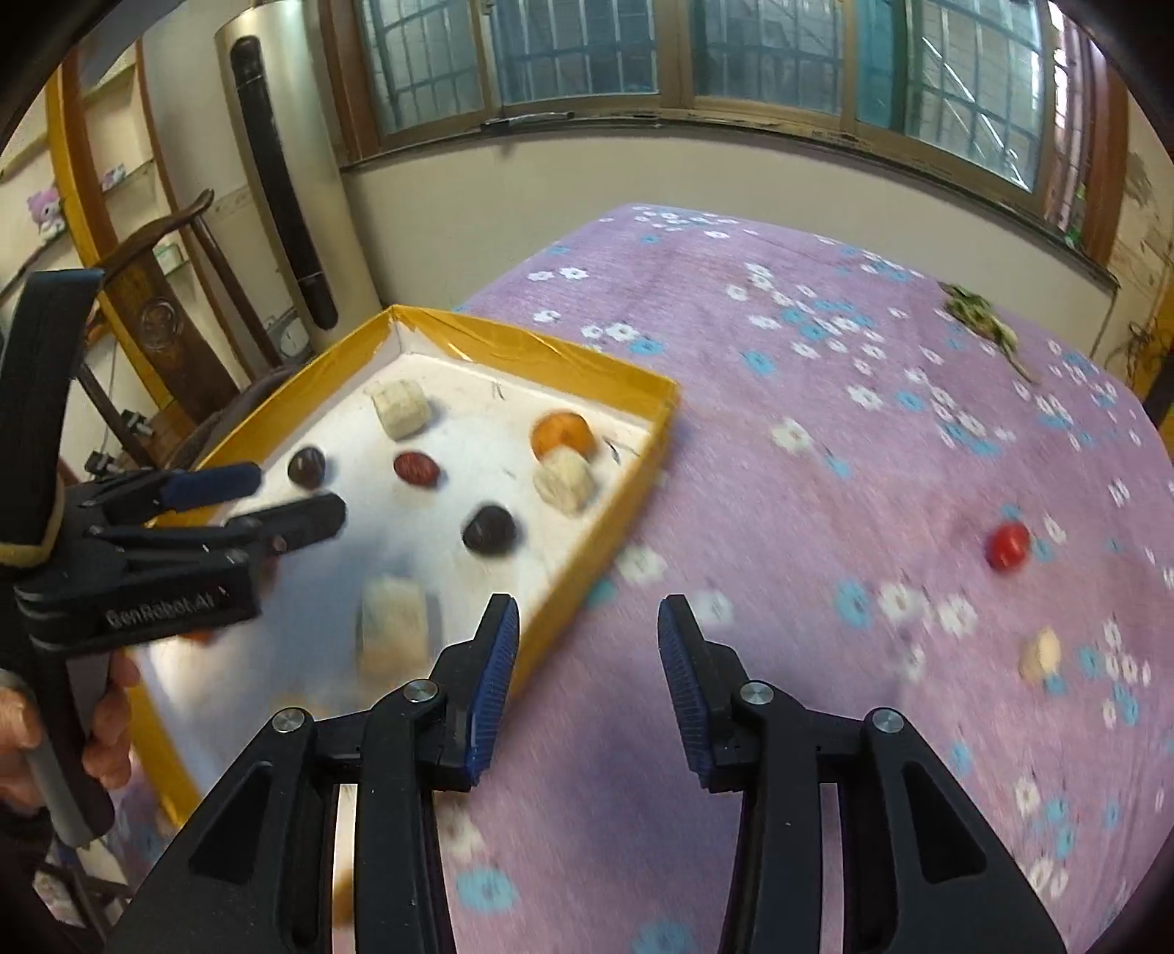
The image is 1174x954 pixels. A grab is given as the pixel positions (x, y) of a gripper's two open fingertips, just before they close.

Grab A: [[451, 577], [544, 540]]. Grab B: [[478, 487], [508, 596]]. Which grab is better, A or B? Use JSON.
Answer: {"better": "B", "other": "slips"}

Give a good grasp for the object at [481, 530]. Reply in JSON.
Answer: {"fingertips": [[445, 554], [535, 521]]}

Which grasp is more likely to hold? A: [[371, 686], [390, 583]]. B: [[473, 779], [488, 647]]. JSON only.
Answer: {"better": "A", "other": "misses"}

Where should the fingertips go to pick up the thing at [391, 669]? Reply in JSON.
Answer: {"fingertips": [[351, 688], [445, 584]]}

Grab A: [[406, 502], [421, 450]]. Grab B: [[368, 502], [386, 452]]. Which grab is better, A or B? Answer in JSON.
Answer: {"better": "A", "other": "misses"}

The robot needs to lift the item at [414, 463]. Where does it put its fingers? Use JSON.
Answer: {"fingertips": [[406, 501], [429, 450]]}

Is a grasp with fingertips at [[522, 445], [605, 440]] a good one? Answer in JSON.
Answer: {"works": true}

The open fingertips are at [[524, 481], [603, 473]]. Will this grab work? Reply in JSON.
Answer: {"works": true}

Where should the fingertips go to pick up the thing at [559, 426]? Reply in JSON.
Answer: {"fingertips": [[512, 473], [613, 470]]}

